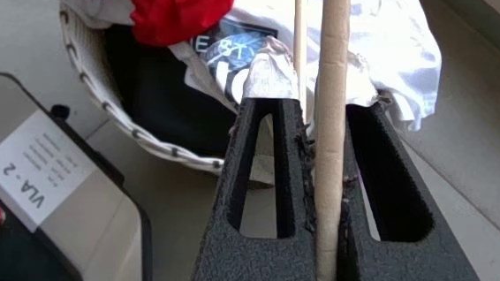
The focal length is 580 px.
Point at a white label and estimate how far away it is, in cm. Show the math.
Position in the image: (36, 165)
Opposite edges: (2, 200), (68, 138)
Apparent span = sqrt((68 - 2)^2 + (200 - 138)^2) = 91 px
Physical span ≈ 9.6 cm
Depth = focal length * physical span / apparent span = 580 * 9.6 / 91 = 61.2 cm
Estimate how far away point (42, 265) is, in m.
0.598
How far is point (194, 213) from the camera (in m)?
0.860
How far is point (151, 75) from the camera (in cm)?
60.1
